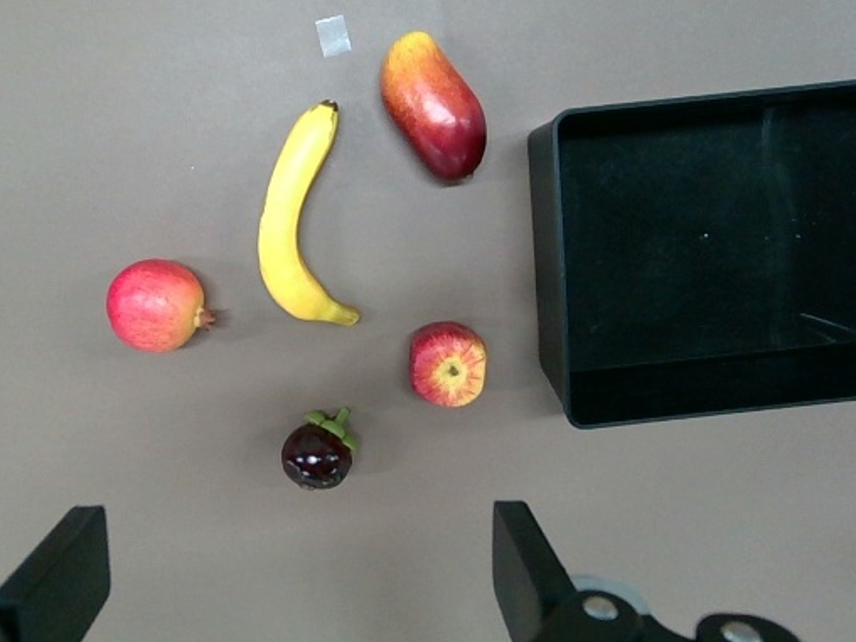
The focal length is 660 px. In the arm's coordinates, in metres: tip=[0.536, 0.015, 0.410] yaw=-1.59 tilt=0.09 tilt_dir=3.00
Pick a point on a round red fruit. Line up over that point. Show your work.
Round red fruit: pixel (155, 305)
Where the gripper would land: (339, 258)
Gap right in the picture ≈ -0.142 m
Gap up in the picture ≈ -0.025 m
Picture right, in the arm's axes = (cos(yaw), sin(yaw)) = (cos(-1.59), sin(-1.59)) = (-0.019, -1.000)
Picture up, in the arm's axes = (-sin(yaw), cos(yaw)) = (1.000, -0.019)
Move = gap right * picture right + gap up * picture up = -0.142 * (-0.019, -1.000) + (-0.025) * (1.000, -0.019) = (-0.022, 0.142) m
New position = tip + move = (0.536, 0.015) + (-0.022, 0.142) = (0.514, 0.157) m
Length of the move = sqrt((-0.022)^2 + 0.142^2) = 0.144 m
Lined up already (within 0.02 m)? 0.144 >= 0.02, so no
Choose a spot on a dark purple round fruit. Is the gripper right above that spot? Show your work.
Dark purple round fruit: pixel (319, 454)
Where the gripper would land: (339, 258)
Gap right in the picture ≈ -0.018 m
Gap up in the picture ≈ -0.159 m
Picture right, in the arm's axes = (cos(yaw), sin(yaw)) = (cos(-1.59), sin(-1.59)) = (-0.019, -1.000)
Picture up, in the arm's axes = (-sin(yaw), cos(yaw)) = (1.000, -0.019)
Move = gap right * picture right + gap up * picture up = -0.018 * (-0.019, -1.000) + (-0.159) * (1.000, -0.019) = (-0.159, 0.021) m
New position = tip + move = (0.536, 0.015) + (-0.159, 0.021) = (0.377, 0.036) m
Length of the move = sqrt((-0.159)^2 + 0.021^2) = 0.160 m
Lined up (within 0.02 m)? 0.160 >= 0.02, so no
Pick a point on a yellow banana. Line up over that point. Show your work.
Yellow banana: pixel (290, 213)
Where the gripper would land: (339, 258)
Gap right in the picture ≈ -0.038 m
Gap up in the picture ≈ 0.043 m
Picture right, in the arm's axes = (cos(yaw), sin(yaw)) = (cos(-1.59), sin(-1.59)) = (-0.019, -1.000)
Picture up, in the arm's axes = (-sin(yaw), cos(yaw)) = (1.000, -0.019)
Move = gap right * picture right + gap up * picture up = -0.038 * (-0.019, -1.000) + 0.043 * (1.000, -0.019) = (0.044, 0.037) m
New position = tip + move = (0.536, 0.015) + (0.044, 0.037) = (0.580, 0.052) m
Length of the move = sqrt(0.044^2 + 0.037^2) = 0.057 m
Lined up already (within 0.02 m)? 0.057 >= 0.02, so no
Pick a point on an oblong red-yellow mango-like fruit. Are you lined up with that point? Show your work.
Oblong red-yellow mango-like fruit: pixel (432, 107)
Where the gripper would land: (339, 258)
Gap right in the picture ≈ 0.075 m
Gap up in the picture ≈ 0.124 m
Picture right, in the arm's axes = (cos(yaw), sin(yaw)) = (cos(-1.59), sin(-1.59)) = (-0.019, -1.000)
Picture up, in the arm's axes = (-sin(yaw), cos(yaw)) = (1.000, -0.019)
Move = gap right * picture right + gap up * picture up = 0.075 * (-0.019, -1.000) + 0.124 * (1.000, -0.019) = (0.123, -0.077) m
New position = tip + move = (0.536, 0.015) + (0.123, -0.077) = (0.659, -0.062) m
Length of the move = sqrt(0.123^2 + (-0.077)^2) = 0.145 m
Lined up (within 0.02 m)? 0.145 >= 0.02, so no
